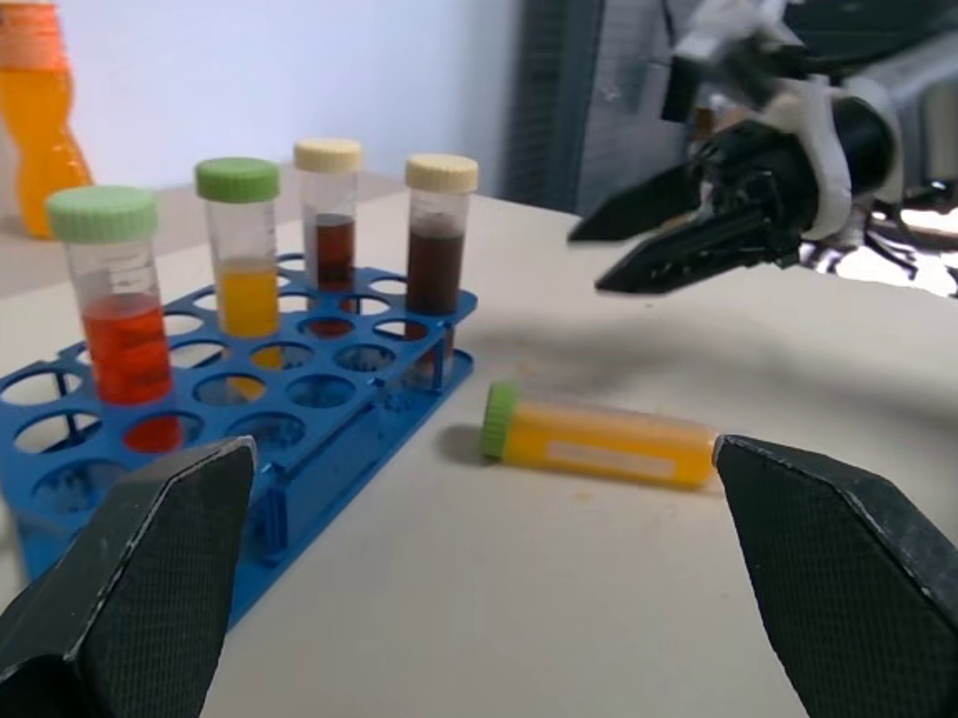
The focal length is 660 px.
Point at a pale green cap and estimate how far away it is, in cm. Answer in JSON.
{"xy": [503, 392], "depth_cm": 29.9}
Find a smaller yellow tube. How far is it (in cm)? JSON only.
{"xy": [542, 433], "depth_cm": 29.4}
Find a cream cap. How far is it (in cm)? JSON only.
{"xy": [430, 174], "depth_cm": 29.7}
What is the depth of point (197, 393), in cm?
26.1
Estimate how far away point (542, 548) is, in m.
0.253
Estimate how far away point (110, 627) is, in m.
0.060
